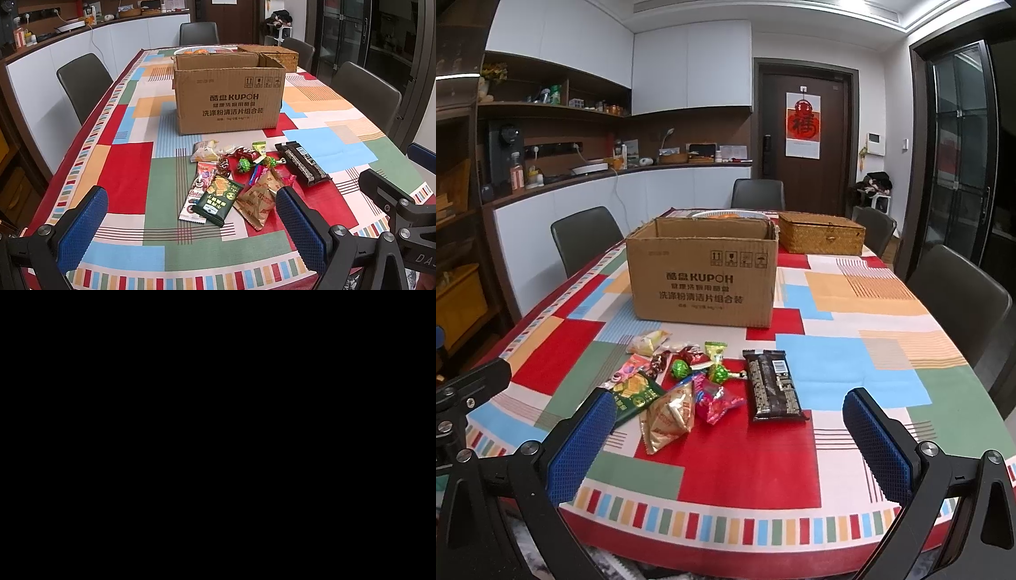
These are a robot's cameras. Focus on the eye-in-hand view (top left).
### will need to grip the dark green packet at (218,200), how wide is it
No need to be exact.
2 inches

### Let me check the distance from the colourful patchwork cloth at (128,170) to the black chocolate pack at (301,164). No need to be exact.
13 inches

### How far does the camera sit from the open cardboard box at (229,94)? No need to be exact.
16 inches

### The colourful patchwork cloth at (128,170) and the dark green packet at (218,200): which of them is farther from the lens?
the colourful patchwork cloth

